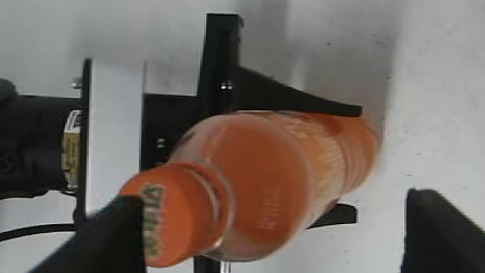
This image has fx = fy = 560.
**Suppose the bottle at pixel <278, 180> gets towed away from the cap at pixel <163, 214>. Which side of the bottle at pixel <278, 180> is at the front, left or right?**
right

**Suppose the camera were aimed squarely at the bottle at pixel <278, 180>. Which way, right or left, should it pan to center the cap at pixel <163, 214>?**
left

